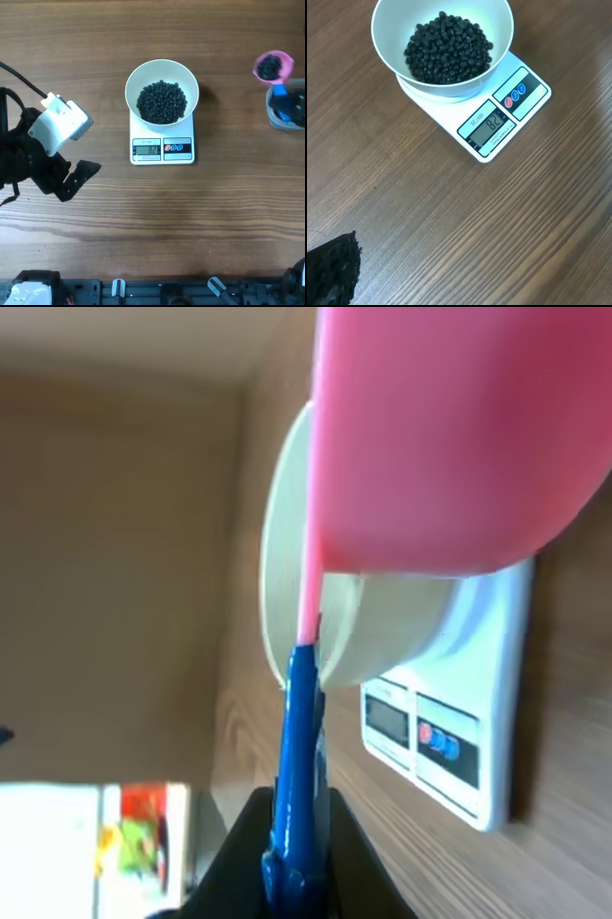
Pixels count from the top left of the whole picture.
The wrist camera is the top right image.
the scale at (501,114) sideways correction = 1.1 centimeters to the right
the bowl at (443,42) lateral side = left
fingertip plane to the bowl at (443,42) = 32.9 centimeters
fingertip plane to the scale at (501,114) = 30.0 centimeters
